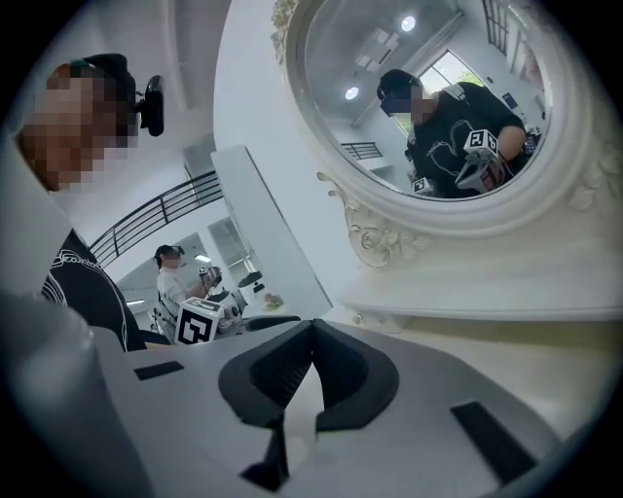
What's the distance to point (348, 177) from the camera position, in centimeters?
Its depth is about 30.4 cm.
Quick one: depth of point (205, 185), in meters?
The depth is 2.786 m.
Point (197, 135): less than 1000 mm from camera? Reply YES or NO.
NO.
